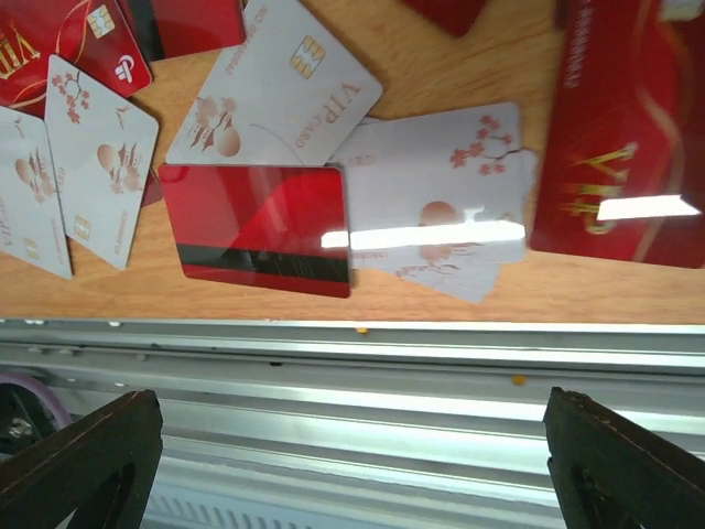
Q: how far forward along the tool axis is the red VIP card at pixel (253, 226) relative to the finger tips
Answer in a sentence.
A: Ignoring sideways offset, the red VIP card at pixel (253, 226) is ahead of the fingertips along the approach axis by 3.8 in.
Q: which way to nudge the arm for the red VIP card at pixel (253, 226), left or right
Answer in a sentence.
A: To grasp the red VIP card at pixel (253, 226), the jaws have to slide left.
